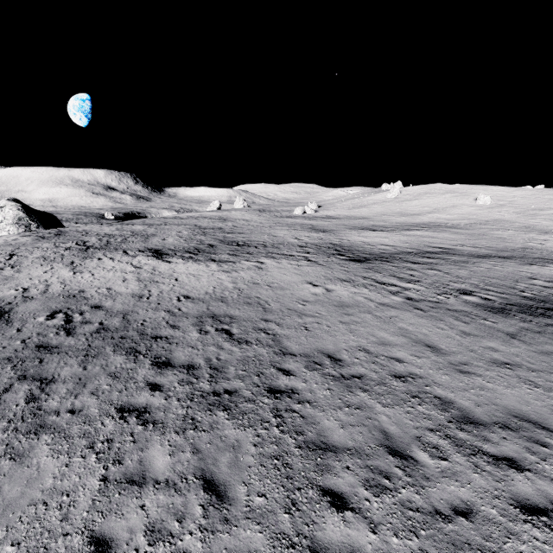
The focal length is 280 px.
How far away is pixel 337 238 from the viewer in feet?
131

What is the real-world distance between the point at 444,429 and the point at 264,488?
15.5ft

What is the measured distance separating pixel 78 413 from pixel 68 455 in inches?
55.4

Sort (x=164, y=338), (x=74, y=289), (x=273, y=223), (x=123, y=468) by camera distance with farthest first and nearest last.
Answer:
(x=273, y=223)
(x=74, y=289)
(x=164, y=338)
(x=123, y=468)

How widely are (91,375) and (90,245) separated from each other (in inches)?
1097

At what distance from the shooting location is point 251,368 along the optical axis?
30.8 ft

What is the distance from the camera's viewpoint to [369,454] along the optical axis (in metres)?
6.30

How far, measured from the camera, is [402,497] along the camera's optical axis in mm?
5391

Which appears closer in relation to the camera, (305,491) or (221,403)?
(305,491)

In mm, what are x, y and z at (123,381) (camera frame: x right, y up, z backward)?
(-4797, -3284, -8648)

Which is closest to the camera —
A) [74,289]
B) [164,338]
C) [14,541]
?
[14,541]

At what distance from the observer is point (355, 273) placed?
2158cm

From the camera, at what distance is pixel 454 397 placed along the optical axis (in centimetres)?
812

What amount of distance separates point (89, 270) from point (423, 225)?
5322 centimetres

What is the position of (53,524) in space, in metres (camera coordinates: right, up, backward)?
(-3.94, -4.36, -4.88)

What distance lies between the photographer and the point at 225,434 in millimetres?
6773

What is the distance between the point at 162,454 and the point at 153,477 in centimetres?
54

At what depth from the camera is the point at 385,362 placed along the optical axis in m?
9.84

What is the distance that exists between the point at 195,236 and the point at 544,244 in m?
46.1

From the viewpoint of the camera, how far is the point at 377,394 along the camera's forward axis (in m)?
8.22

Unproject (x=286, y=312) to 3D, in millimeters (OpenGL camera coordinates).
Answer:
(505, -1822, -14047)

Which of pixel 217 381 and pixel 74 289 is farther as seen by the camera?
pixel 74 289
